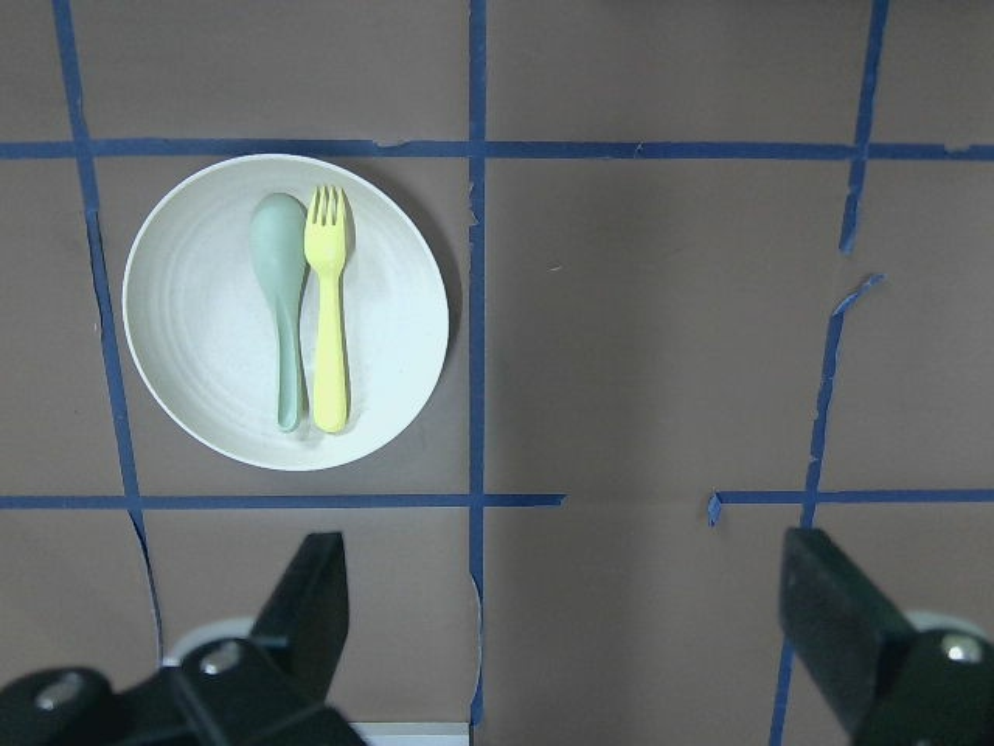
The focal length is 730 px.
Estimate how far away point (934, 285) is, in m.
0.481
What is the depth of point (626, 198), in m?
0.458
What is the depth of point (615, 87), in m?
0.439
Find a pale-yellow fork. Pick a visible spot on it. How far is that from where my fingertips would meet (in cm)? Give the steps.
Where the fingertips would meet: pixel (561, 546), depth ≈ 15.9 cm
Pale-yellow fork: pixel (328, 311), depth ≈ 46.0 cm
Forward = object depth - fingertip depth = 46.0 - 15.9 = 30.1 cm
Right of the fingertips ≈ -12.6 cm
Down from the fingertips ≈ -7.6 cm
Total distance = √(forward² + right² + down²) = √(30.1² + (-12.6)² + (-7.6)²) = 33.5 cm
